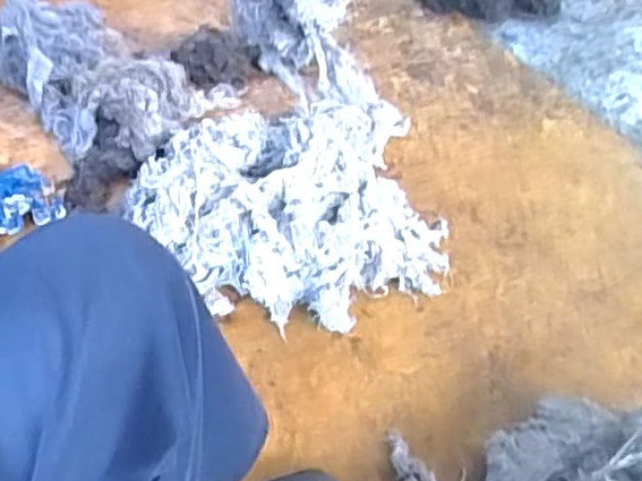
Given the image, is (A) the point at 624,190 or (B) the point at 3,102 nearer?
(A) the point at 624,190

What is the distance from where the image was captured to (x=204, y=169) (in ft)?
3.25

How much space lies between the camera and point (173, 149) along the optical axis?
1001mm

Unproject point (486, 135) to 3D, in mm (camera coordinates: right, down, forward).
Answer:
(272, -174, 1171)

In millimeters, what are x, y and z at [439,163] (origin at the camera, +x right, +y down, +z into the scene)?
(192, -125, 1144)

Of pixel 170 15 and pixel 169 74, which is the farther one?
pixel 170 15

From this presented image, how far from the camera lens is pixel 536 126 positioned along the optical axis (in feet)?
3.86

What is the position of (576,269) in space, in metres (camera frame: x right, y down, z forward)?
(0.356, 0.041, 1.000)

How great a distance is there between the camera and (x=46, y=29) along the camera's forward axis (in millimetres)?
1257

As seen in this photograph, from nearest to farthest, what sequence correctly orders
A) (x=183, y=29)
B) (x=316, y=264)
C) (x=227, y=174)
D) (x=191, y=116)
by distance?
1. (x=316, y=264)
2. (x=227, y=174)
3. (x=191, y=116)
4. (x=183, y=29)

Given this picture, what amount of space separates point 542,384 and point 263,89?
2.242 feet

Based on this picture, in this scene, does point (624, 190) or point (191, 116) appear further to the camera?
point (191, 116)

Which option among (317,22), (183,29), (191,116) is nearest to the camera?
(317,22)

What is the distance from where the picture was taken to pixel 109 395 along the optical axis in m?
0.39

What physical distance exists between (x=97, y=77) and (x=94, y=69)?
0.02m

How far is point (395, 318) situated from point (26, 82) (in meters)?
0.77

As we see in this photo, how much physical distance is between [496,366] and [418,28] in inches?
28.75

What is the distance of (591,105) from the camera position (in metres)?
1.20

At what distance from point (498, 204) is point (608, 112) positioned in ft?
0.93

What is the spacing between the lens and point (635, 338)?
0.93m

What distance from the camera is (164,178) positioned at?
3.156 feet

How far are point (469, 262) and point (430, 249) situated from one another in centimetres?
5.8

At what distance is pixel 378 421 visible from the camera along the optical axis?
0.85 meters
